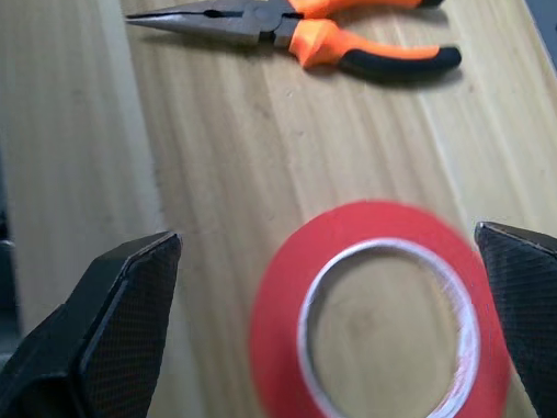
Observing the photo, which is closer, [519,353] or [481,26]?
[519,353]

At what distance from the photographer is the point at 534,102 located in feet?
0.769

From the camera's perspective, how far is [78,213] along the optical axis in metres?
0.165

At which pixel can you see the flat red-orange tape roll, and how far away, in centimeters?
[379,331], 17.8 centimeters

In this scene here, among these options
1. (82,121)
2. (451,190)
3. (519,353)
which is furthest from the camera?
(451,190)

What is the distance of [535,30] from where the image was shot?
252 millimetres

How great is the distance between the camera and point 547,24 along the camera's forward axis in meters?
0.244

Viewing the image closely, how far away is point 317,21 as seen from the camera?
0.196m

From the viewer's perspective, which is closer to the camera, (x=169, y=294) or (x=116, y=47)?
(x=169, y=294)

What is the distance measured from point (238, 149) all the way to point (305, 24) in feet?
0.214

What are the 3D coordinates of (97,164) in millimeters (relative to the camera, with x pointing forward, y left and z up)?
(172, 71, 18)

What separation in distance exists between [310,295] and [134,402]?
10.4cm

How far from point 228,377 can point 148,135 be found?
101 millimetres

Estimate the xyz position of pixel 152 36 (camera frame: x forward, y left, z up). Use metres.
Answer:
(0.191, 0.055, 0.075)

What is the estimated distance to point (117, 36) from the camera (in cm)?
18.8

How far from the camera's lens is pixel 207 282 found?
168mm

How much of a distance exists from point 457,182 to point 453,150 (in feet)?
0.055

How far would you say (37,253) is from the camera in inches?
6.26
